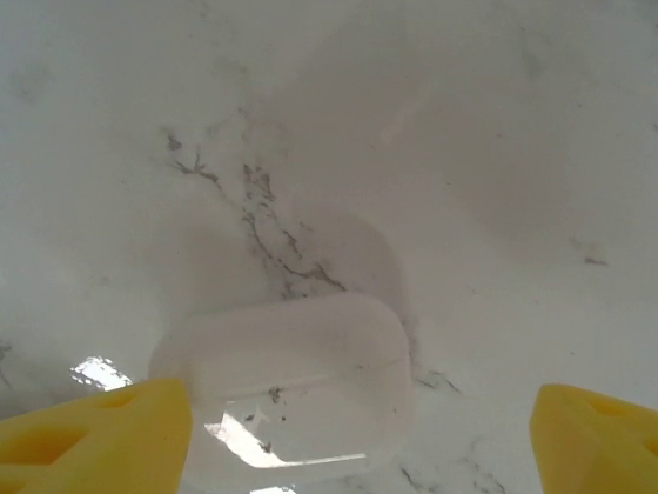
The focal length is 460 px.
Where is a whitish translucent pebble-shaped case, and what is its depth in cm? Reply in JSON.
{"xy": [300, 382], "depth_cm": 9.9}
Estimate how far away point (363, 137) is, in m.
0.109
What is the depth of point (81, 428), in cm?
7.1
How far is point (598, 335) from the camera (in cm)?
12.5
